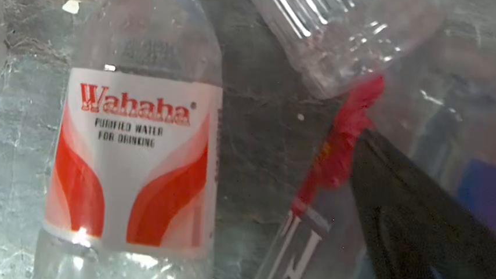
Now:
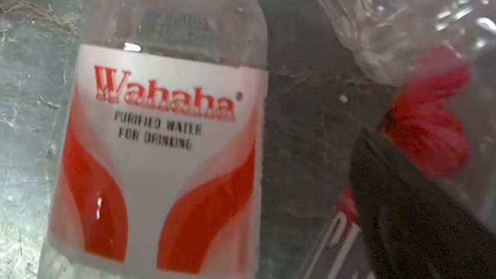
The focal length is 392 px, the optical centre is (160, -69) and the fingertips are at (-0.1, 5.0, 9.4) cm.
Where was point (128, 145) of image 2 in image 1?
[105, 144]
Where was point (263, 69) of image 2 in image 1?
[217, 86]
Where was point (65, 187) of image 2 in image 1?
[57, 184]
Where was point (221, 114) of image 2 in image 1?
[178, 119]
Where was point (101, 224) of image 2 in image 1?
[84, 208]
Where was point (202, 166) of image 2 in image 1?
[163, 160]
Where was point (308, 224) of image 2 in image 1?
[271, 229]
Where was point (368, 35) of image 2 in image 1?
[304, 57]
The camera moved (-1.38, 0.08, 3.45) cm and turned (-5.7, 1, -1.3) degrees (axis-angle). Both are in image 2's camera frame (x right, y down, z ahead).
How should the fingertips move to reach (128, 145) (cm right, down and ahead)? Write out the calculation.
In image 1: (105, 144)
Lens distortion: small
Without the rotation = (105, 144) rotated by (5.7, -1, 1.3) degrees = (97, 95)
Shift in y = 95 − 145 = -50 px
Pixels from centre = 95 − (-69) = 164 px
Depth = (focal length × move down − pixels from centre × move ahead) / shift = (392 × 0.08 − 164 × 3.45) / (-50) = (31.36 − 565.8) / (-50) = -534.44 / (-50) = 10.7 cm
Right of the camera ≈ -0.9 cm
Down from the camera ≈ 5.5 cm
From the fingertips = (right, down, depth) − fingertips = (-0.9, 5.5, 10.7) − (-0.1, 5.0, 9.4) = (-0.8, 0.5, 1.3) cm
Between the fingers? maybe
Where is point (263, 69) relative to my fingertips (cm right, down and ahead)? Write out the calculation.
In image 1: (217, 86)
Lens distortion: small
Without the rotation = (217, 86) rotated by (5.7, -1, 1.3) degrees = (205, 43)
Shift in x = 205 − 263 = -58 px
Pixels from centre = 205 − 160 = 45 px
Depth = (focal length × move right − pixels from centre × move ahead) / shift = (392 × (-1.38) − 45 × 3.45) / (-58) = (-540.96 − 155.25) / (-58) = -696.21 / (-58) = 12.0 cm
Right of the camera ≈ 3.2 cm
Down from the camera ≈ 4.0 cm
From the fingertips = (right, down, depth) − fingertips = (3.2, 4.0, 12.0) − (-0.1, 5.0, 9.4) = (3.3, -1.0, 2.6) cm
Between the fingers? no
